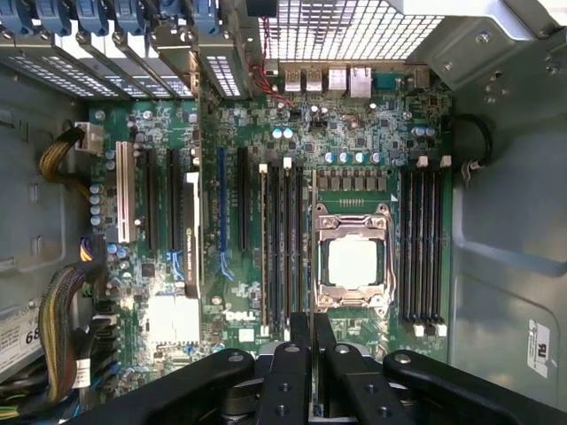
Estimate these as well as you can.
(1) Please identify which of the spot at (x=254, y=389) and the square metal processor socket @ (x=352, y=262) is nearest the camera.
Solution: The closer one is the spot at (x=254, y=389).
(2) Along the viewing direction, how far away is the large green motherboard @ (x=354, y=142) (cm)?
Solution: That's 30.9 cm.
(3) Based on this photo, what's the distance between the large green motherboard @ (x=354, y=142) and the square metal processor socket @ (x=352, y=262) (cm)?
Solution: Just about 10.6 cm.
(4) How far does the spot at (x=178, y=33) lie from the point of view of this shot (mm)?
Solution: 195 mm or so.
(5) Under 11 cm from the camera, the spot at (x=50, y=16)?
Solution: No
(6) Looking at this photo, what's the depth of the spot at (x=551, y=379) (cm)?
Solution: Estimated at 20.0 cm.
